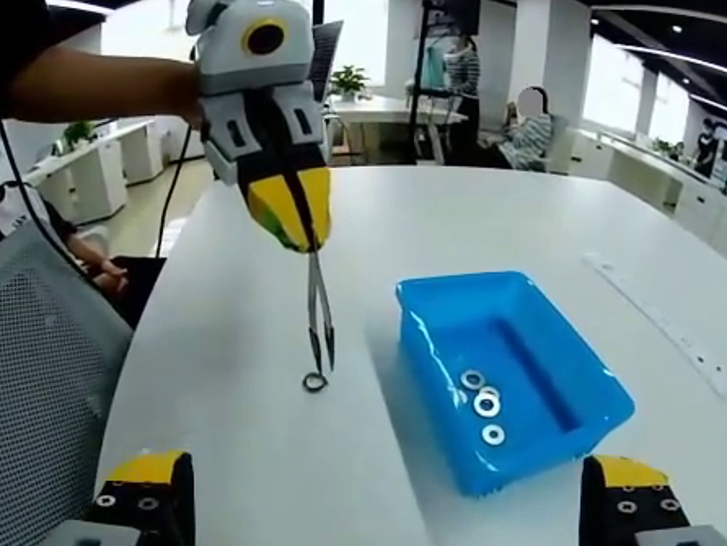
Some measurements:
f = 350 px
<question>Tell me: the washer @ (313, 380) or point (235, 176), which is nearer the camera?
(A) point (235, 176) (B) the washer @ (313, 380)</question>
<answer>A</answer>
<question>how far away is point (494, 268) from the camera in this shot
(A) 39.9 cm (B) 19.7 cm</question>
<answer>A</answer>
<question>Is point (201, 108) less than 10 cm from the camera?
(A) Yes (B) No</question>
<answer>B</answer>
